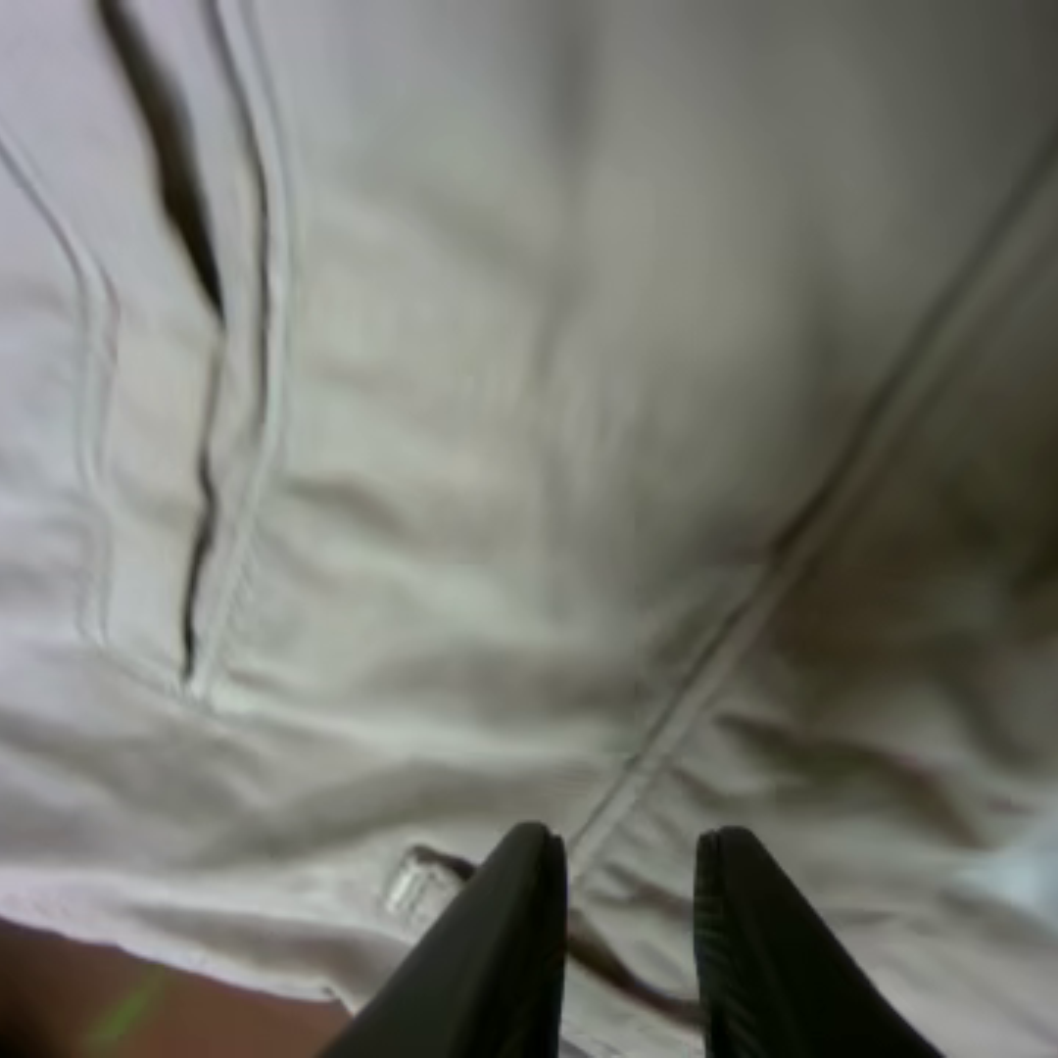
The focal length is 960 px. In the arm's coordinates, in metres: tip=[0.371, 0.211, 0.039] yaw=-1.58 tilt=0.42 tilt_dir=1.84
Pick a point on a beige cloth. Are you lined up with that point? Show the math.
Beige cloth: pixel (639, 504)
Spot straight below the gripper: (759, 622)
Gap right in the image ≈ -0.018 m
Gap up in the image ≈ 0.015 m
Image right, in the arm's axes = (cos(yaw), sin(yaw)) = (cos(-1.58), sin(-1.58)) = (-0.009, -1.000)
Image up, in the arm's axes = (-sin(yaw), cos(yaw)) = (1.000, -0.009)
Move = gap right * image right + gap up * image up = -0.018 * (-0.009, -1.000) + 0.015 * (1.000, -0.009) = (0.015, 0.018) m
Goal = tip + move = (0.371, 0.211) + (0.015, 0.018) = (0.386, 0.229) m
Length of the move = sqrt(0.015^2 + 0.018^2) = 0.023 m
Lined up (within 0.02 m)? 0.023 >= 0.02, so no
